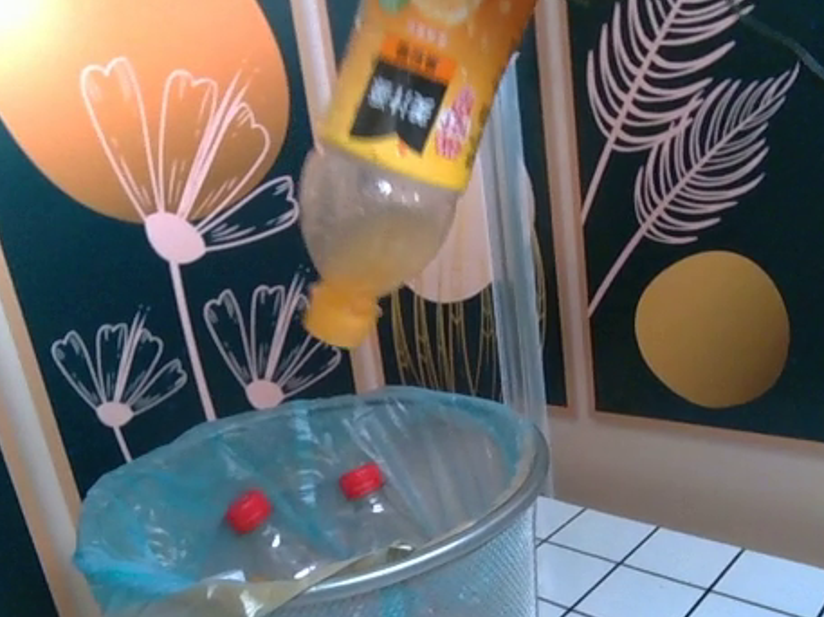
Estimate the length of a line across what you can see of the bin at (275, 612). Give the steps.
Physical size ~ 21.2 cm
Opposite edges: (105, 612), (534, 612)
Size in pixels = 534 - 105 = 429 px
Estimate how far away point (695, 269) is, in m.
0.791
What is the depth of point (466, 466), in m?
0.478
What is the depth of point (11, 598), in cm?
55.8
